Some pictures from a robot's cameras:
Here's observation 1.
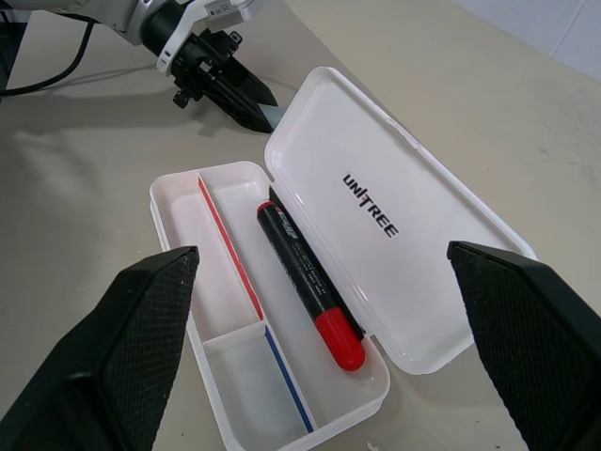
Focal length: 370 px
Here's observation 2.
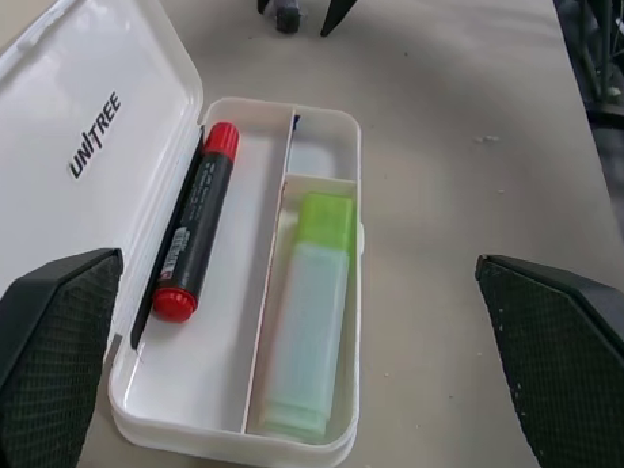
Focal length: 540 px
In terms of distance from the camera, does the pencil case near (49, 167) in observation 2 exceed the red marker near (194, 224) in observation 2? no
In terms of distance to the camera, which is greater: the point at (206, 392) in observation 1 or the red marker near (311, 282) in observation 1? the red marker near (311, 282) in observation 1
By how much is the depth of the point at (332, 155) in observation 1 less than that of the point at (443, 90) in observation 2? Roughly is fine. 0.12 m
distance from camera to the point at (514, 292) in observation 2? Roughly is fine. approximately 0.09 m
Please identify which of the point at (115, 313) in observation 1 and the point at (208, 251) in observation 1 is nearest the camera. the point at (115, 313) in observation 1
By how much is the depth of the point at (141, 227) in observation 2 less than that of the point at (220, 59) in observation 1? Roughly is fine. 0.11 m
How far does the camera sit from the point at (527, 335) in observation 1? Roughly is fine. approximately 0.07 m
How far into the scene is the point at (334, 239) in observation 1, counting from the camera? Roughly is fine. approximately 0.23 m
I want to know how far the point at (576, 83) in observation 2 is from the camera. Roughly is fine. approximately 0.38 m
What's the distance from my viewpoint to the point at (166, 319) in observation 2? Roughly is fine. approximately 0.21 m
